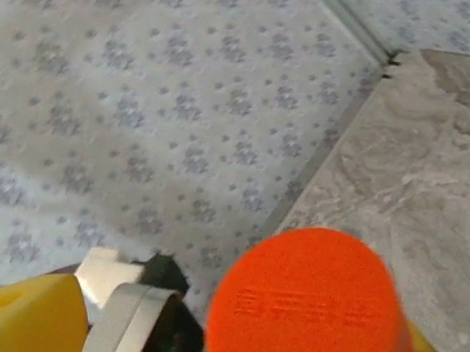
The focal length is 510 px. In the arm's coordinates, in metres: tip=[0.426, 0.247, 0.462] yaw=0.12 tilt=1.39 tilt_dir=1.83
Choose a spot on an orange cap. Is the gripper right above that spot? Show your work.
Orange cap: pixel (307, 335)
Where the gripper would land: below the picture
Offset right in the picture ≈ -0.020 m
Offset up in the picture ≈ 0.008 m
Picture right, in the arm's axes = (cos(yaw), sin(yaw)) = (cos(0.12), sin(0.12)) = (0.993, 0.120)
Picture up, in the arm's axes = (-sin(yaw), cos(yaw)) = (-0.120, 0.993)
Move = offset right × picture right + offset up × picture up = -0.020 × (0.993, 0.120) + 0.008 × (-0.120, 0.993) = (-0.021, 0.006) m
Target = tip + move = (0.426, 0.247) + (-0.021, 0.006) = (0.405, 0.253) m
Distance to move = √((-0.021)² + 0.006²) = 0.022 m
Lined up (within 0.02 m)? 0.022 ≥ 0.02, so no
